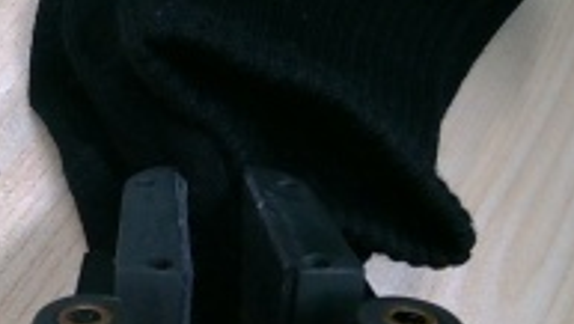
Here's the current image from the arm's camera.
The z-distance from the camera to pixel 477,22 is 14.1 centimetres.
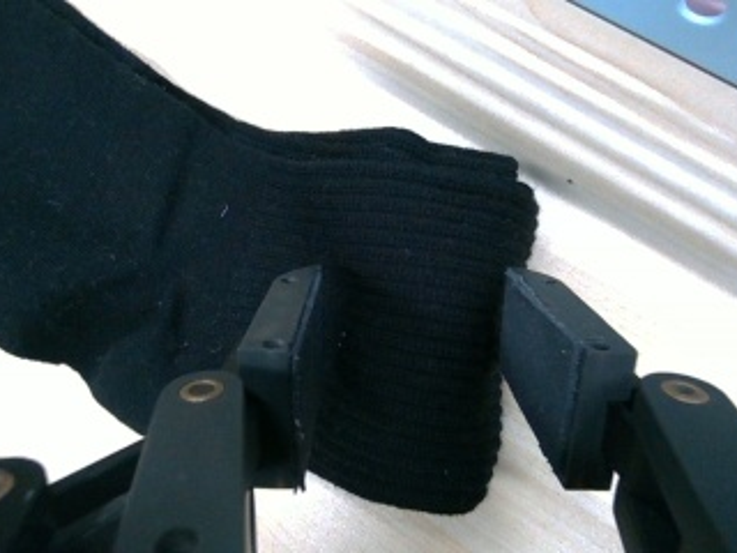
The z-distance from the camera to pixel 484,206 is 10.1 centimetres.
